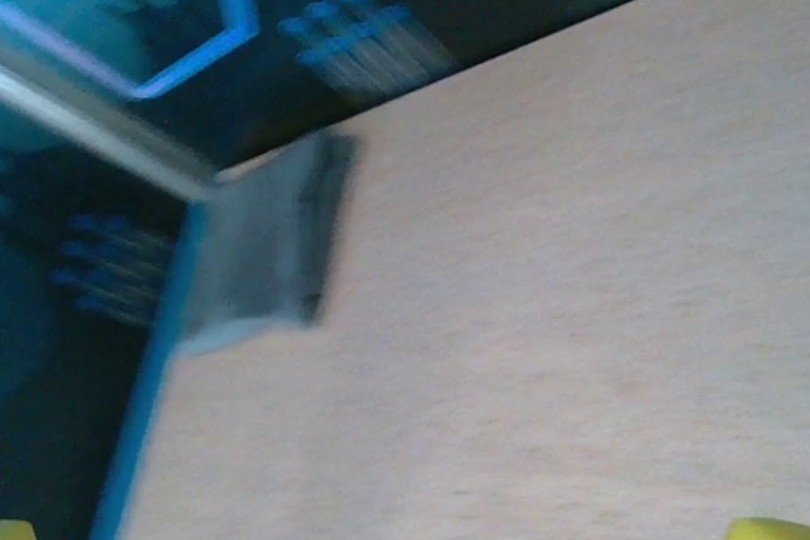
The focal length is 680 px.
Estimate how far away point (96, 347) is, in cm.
84.0
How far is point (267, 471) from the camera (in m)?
0.621
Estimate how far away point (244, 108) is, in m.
0.787
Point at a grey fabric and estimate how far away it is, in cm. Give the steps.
Pixel: (262, 267)
Endpoints: (245, 339), (287, 146)
Size in the image = sqrt((287 - 245)**2 + (339 - 146)**2) = 198 px
Real size ~ 21.0 cm
Depth = focal length * real size / size in the image = 680 * 21.0 / 198 = 72.1 cm
